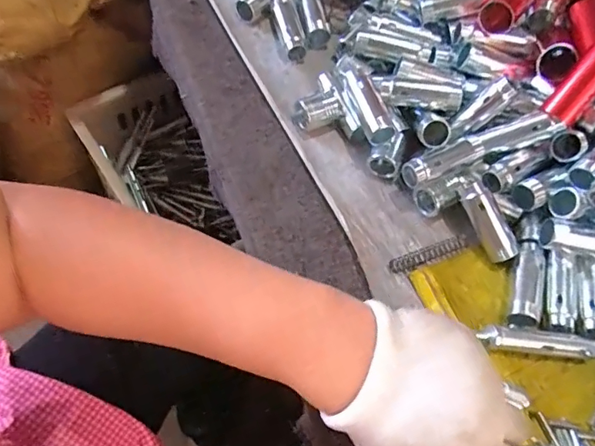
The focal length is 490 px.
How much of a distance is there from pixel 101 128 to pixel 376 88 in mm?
615

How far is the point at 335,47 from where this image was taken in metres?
0.512

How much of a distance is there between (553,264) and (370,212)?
157mm

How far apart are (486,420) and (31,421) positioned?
1.279 feet

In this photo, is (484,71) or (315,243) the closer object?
(315,243)

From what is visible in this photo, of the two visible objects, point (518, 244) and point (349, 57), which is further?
point (349, 57)

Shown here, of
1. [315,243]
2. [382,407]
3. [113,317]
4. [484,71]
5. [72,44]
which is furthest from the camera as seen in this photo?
[72,44]

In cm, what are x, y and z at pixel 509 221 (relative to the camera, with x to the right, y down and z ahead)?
(18.7, -0.1, 43.3)

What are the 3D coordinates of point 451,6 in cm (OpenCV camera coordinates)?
(14.5, -20.4, 47.4)

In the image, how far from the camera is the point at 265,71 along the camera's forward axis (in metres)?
0.487

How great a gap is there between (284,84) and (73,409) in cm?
36.1

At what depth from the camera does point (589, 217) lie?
1.303ft

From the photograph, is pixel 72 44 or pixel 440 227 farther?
pixel 72 44

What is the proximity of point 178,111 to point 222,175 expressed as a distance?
0.504m

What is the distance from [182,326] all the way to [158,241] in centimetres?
5.1

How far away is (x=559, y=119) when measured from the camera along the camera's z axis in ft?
1.321

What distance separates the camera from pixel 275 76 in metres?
0.486

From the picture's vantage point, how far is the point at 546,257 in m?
0.411

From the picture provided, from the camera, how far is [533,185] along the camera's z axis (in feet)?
1.343

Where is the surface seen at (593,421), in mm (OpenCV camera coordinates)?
(224, 151, 366)

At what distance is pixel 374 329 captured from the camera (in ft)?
0.781

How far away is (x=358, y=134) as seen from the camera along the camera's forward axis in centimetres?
45.1

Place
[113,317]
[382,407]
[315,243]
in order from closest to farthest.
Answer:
[382,407] < [113,317] < [315,243]
